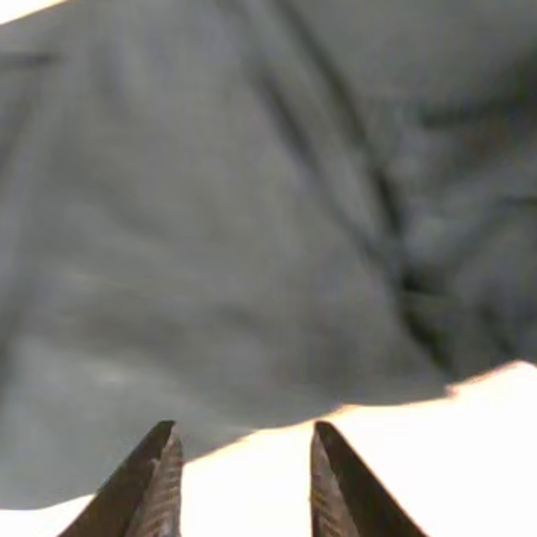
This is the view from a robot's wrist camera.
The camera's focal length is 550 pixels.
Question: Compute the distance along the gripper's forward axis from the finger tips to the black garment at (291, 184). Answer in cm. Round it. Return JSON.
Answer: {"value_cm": 12}

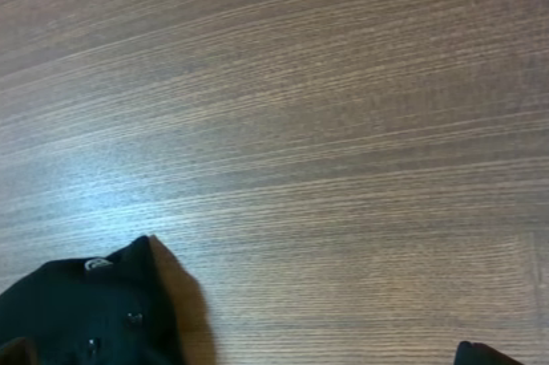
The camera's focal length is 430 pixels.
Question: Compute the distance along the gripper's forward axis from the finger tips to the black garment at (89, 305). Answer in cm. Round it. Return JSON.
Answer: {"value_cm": 18}

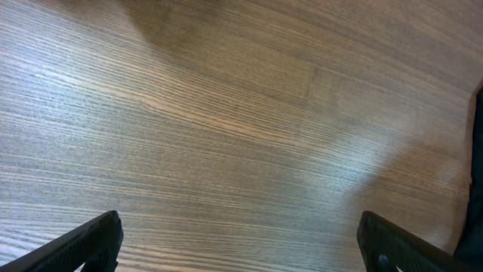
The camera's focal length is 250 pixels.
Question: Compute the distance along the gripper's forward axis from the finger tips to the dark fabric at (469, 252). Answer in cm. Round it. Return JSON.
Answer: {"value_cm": 17}

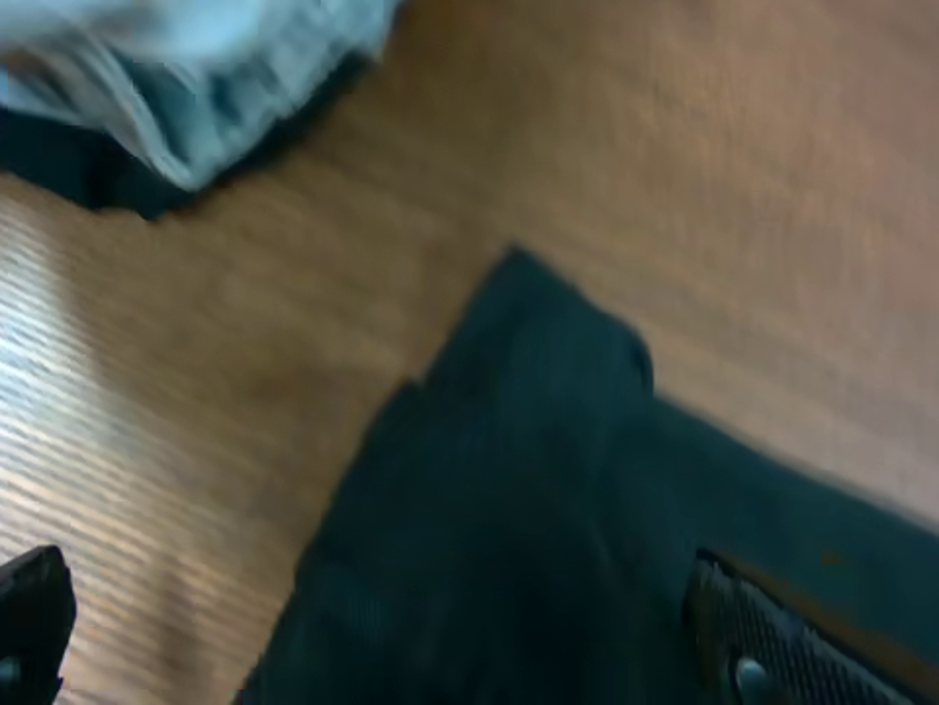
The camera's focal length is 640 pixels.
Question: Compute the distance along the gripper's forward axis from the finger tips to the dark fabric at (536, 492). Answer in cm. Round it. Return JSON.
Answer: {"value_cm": 6}

